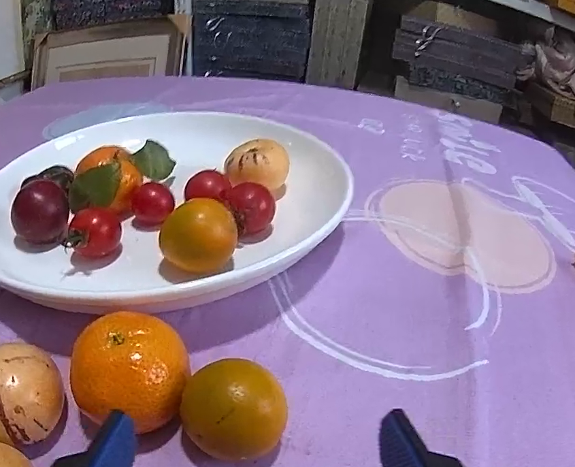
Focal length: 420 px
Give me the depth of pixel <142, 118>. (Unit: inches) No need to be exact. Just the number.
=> 14
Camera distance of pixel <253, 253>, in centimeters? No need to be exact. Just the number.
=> 24
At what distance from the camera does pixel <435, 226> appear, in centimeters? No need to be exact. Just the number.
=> 30
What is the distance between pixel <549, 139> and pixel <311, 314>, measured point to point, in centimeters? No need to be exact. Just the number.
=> 128
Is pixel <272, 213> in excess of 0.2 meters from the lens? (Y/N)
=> Y
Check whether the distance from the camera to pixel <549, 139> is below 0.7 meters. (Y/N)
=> N
